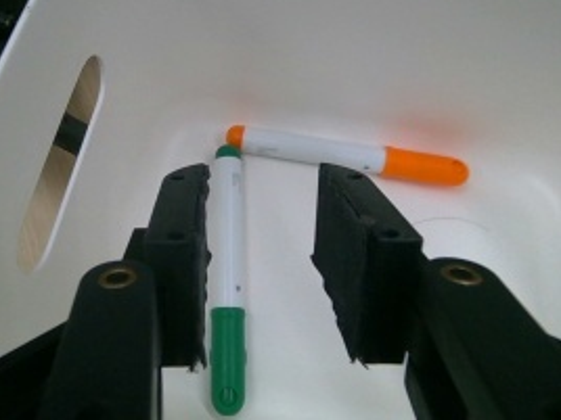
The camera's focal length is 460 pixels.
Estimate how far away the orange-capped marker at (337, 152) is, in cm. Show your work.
Actual span ≈ 13.9 cm
Edges: (226, 135), (468, 174)
Span in pixels = √((468 − 226)² + (174 − 135)²) = 245 px
Distance from the camera = focal length × actual span ÷ span in pixels = 460 × 13.9 ÷ 245 = 26.1 cm
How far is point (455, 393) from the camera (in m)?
0.062
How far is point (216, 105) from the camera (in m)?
0.267
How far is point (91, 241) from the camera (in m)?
0.195
